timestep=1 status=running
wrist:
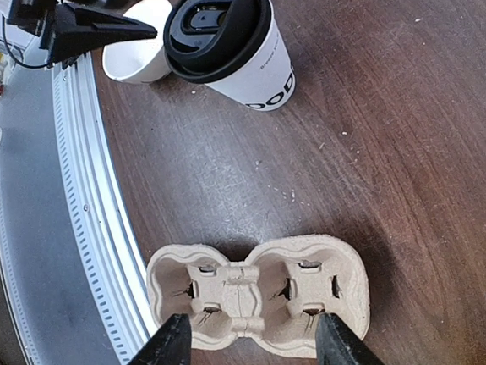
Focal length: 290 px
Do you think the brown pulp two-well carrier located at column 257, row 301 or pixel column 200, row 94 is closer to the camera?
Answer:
the brown pulp two-well carrier located at column 257, row 301
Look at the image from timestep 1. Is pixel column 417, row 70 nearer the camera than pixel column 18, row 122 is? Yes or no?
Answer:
yes
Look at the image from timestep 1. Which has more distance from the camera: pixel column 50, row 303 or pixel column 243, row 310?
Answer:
pixel column 50, row 303
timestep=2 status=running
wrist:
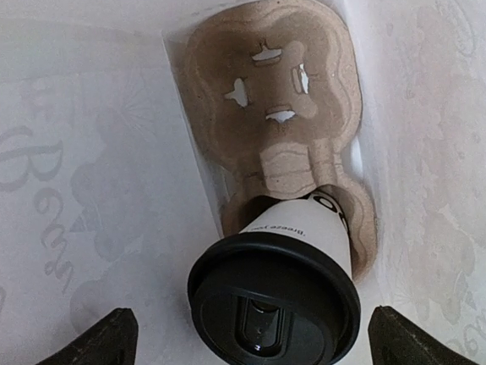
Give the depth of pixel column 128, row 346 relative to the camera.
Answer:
approximately 3.6 inches
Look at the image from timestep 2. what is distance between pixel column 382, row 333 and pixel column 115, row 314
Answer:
approximately 3.7 inches
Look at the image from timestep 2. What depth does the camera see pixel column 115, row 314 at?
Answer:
approximately 3.4 inches
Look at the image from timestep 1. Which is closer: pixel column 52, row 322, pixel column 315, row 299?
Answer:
pixel column 315, row 299
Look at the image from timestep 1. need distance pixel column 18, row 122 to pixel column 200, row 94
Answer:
approximately 22.1 inches
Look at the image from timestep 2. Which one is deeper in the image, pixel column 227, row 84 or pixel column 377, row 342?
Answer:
pixel column 227, row 84
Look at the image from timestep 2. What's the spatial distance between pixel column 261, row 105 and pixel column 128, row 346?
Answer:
approximately 7.7 inches
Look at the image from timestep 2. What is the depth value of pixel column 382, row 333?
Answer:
approximately 3.3 inches
